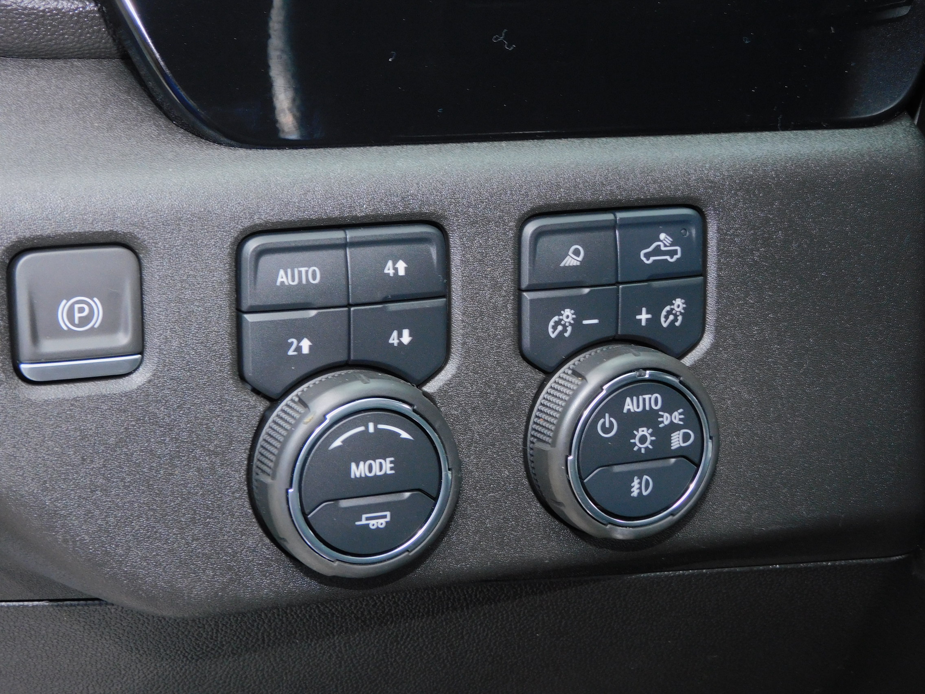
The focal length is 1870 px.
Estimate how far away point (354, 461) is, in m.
0.406
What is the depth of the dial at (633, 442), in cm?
43.9
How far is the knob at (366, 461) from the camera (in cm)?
41.4
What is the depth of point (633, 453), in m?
0.431
